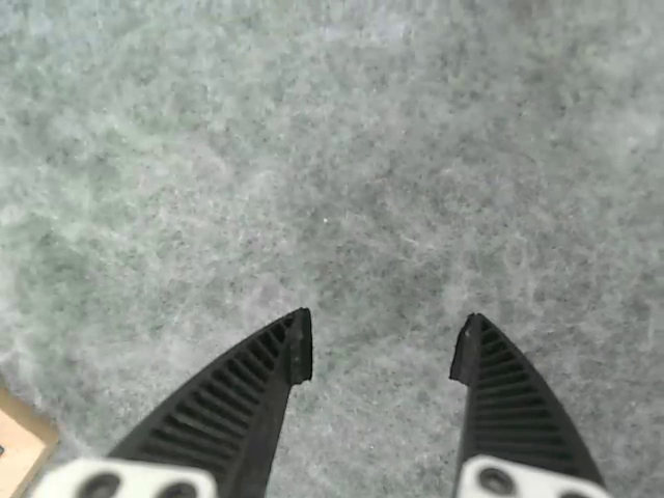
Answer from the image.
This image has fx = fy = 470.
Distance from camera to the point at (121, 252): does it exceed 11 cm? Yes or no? Yes
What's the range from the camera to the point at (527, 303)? 14 cm
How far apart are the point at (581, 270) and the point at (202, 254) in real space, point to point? 11 cm
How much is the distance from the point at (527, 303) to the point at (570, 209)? 3 cm
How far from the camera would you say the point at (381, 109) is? 14 cm
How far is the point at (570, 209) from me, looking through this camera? 13 cm
